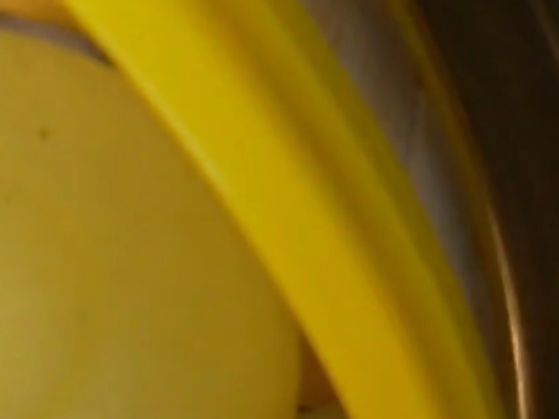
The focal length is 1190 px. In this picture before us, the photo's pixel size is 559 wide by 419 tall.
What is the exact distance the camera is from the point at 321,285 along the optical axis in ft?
0.234

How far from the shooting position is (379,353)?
0.073 meters

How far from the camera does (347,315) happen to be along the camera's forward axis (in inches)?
2.83

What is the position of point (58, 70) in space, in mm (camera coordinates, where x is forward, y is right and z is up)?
(95, -17, 11)

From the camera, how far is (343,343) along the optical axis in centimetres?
7.3

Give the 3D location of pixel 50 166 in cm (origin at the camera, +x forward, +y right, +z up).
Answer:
(9.3, -1.7, 0.3)

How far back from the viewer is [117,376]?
0.095 meters

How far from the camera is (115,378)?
95 mm

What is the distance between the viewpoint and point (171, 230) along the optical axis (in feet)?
0.309

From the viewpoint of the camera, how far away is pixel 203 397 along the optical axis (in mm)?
97

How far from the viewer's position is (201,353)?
9.6 cm
